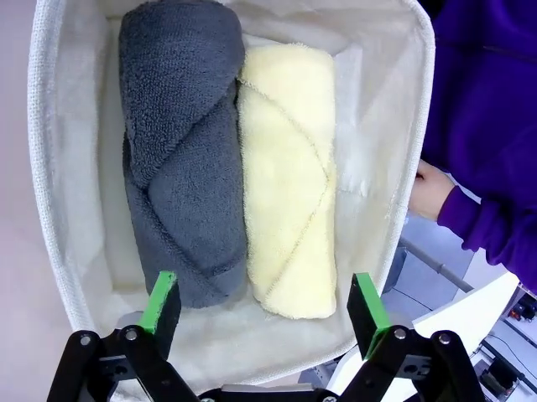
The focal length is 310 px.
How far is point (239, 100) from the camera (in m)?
0.20
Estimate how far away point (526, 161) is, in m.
0.27
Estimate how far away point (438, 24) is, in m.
0.33
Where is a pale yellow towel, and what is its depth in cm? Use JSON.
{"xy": [289, 183], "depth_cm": 21.8}
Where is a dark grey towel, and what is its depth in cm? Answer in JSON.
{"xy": [180, 160], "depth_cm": 17.4}
